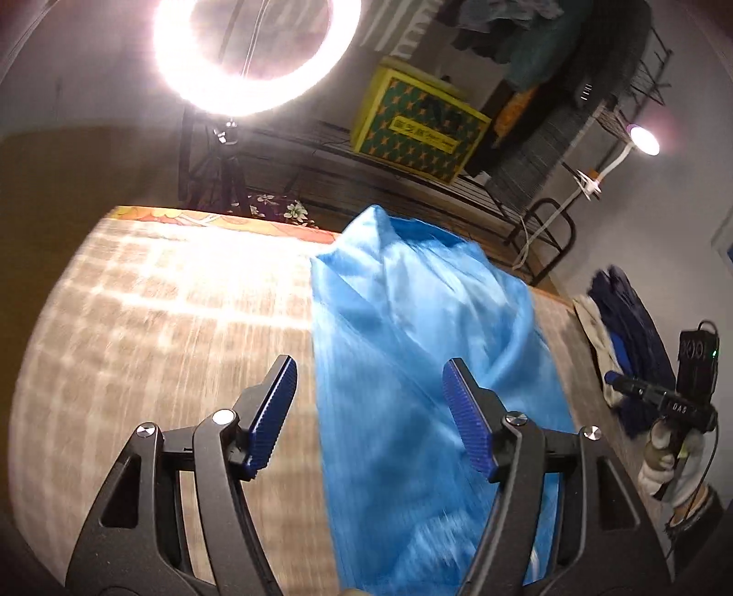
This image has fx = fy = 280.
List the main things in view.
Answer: Ring light, patterned box, rack, small lamp, blue garment or cloth, checked cover, dark clothes, grippers, gloved hand
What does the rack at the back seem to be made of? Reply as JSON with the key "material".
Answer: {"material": "metal"}
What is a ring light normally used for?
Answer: Lighting photos or videos evenly
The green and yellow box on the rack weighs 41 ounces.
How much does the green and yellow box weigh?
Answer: The green and yellow box weighs 41 ounces.
Give the depth of the plaid-covered bed seen at column 151, row 330 relative to the camera. Measure in cm. Roughly is fine.
Answer: Around 18 cm
Measure the straight-line distance from the surface at column 378, row 344 to the plaid-covered bed seen at column 151, row 330. Measure in cm. Roughly is fine.
Answer: Around 20 cm
